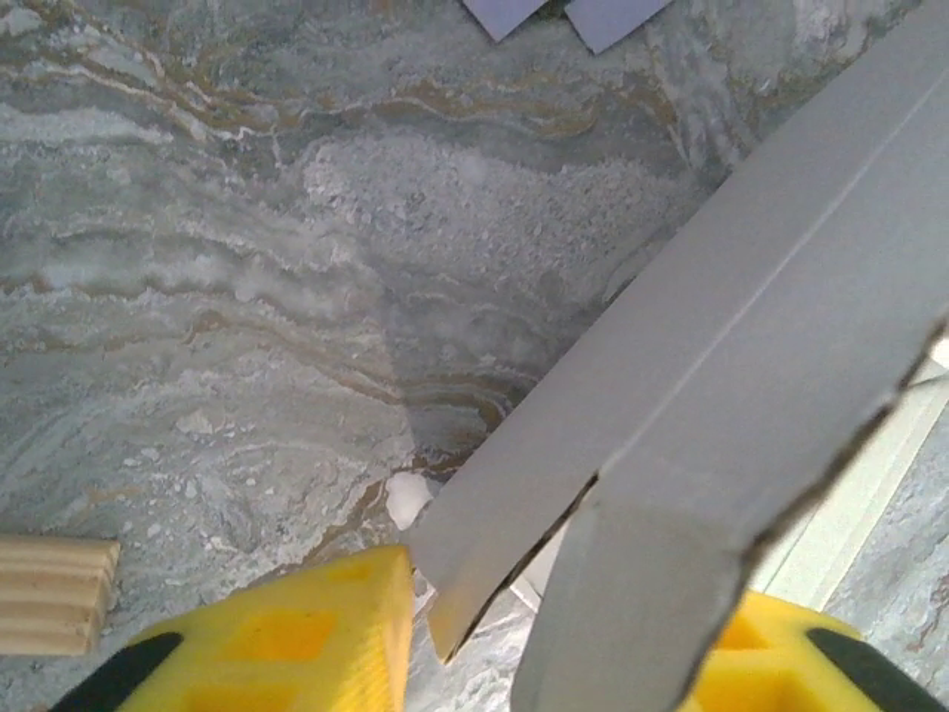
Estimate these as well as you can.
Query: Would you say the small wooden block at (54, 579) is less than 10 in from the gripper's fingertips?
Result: Yes
